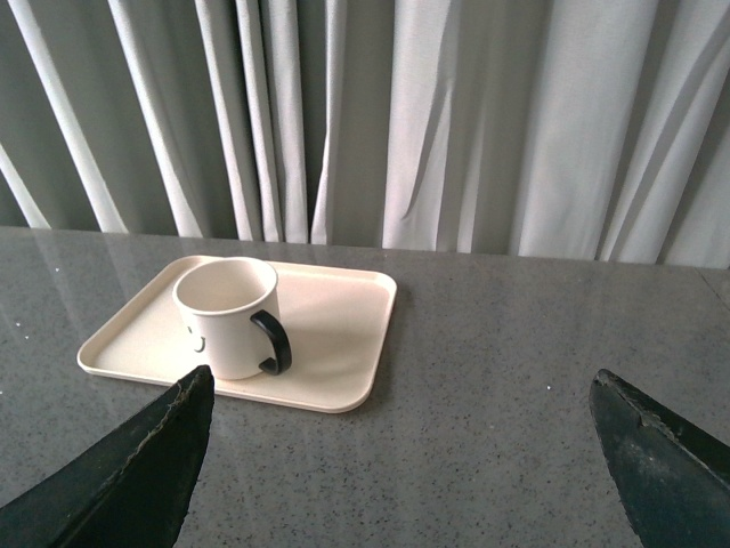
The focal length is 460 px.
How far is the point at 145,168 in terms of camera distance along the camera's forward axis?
2.200 feet

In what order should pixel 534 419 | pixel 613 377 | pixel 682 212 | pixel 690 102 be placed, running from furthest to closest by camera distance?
1. pixel 682 212
2. pixel 690 102
3. pixel 534 419
4. pixel 613 377

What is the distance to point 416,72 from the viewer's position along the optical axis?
48.8 cm

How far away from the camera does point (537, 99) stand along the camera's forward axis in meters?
0.520

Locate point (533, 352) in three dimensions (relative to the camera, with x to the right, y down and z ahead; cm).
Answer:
(17.1, 7.4, 46.1)

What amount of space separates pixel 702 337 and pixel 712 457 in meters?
0.503

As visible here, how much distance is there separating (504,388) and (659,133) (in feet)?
1.072

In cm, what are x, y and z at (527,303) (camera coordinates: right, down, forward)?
(19.1, 2.8, 53.5)

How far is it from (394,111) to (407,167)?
68mm

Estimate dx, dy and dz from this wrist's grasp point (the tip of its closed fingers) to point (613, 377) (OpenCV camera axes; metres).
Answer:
(0.044, -0.002, -0.005)

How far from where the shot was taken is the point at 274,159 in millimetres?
603

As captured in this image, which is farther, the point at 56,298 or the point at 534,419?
the point at 56,298

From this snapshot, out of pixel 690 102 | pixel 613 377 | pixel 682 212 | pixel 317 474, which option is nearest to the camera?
pixel 613 377

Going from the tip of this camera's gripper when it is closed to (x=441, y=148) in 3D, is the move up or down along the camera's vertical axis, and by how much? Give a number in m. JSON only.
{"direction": "up", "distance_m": 0.176}

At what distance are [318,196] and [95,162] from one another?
323 mm

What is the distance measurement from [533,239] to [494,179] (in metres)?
0.097

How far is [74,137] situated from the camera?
616mm

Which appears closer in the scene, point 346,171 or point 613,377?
point 613,377

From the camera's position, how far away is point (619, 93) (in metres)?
0.464

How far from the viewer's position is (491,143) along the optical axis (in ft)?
1.807

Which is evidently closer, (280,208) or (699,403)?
(699,403)

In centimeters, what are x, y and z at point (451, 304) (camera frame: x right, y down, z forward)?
(10.1, 2.9, 53.5)

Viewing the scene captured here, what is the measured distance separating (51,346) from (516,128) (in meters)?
0.584

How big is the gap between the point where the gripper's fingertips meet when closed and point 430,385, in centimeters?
33.9

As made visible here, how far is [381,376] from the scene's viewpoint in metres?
0.437

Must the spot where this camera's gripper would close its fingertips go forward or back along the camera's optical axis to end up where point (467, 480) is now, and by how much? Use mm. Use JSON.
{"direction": "forward", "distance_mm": 242}

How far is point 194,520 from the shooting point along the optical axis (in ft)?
1.049
